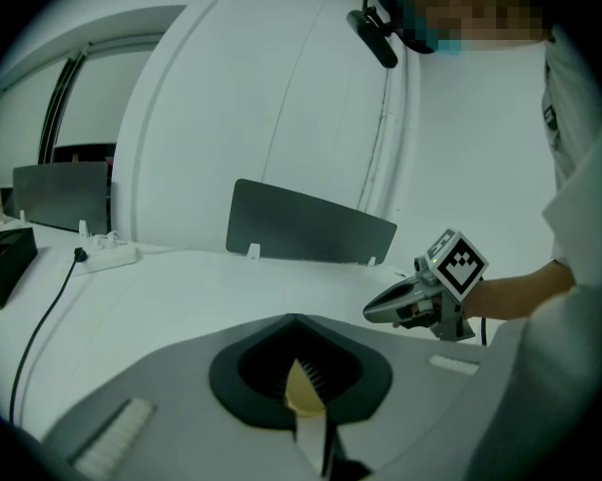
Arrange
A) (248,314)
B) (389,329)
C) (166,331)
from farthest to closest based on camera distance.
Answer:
(389,329), (248,314), (166,331)

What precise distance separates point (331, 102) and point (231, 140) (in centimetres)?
47.4

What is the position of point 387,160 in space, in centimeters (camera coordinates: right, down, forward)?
(42.2, -38.7, 62.5)

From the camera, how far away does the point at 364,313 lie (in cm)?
22.7

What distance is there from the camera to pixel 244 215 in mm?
439

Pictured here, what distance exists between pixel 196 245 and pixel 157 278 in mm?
271

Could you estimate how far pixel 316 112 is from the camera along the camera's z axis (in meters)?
0.521

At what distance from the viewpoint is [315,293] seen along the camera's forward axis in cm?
41.0

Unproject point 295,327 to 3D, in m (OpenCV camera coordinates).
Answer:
(-0.004, 0.062, 0.098)

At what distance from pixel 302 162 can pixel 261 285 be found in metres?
0.496

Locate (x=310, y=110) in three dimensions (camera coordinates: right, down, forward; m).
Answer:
(0.046, -0.540, 0.509)

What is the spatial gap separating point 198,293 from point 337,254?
1.767 feet

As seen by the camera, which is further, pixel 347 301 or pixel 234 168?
pixel 234 168

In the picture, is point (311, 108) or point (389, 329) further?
point (311, 108)

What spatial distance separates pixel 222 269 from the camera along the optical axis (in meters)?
0.387

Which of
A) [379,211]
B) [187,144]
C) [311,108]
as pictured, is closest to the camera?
[187,144]

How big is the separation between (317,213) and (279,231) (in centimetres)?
15.4

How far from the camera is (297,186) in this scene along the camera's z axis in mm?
599

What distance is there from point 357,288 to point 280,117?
0.697 m

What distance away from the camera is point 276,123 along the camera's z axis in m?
0.480

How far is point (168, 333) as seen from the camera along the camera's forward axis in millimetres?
166

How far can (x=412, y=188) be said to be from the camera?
0.760 m

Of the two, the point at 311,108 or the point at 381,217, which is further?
the point at 381,217
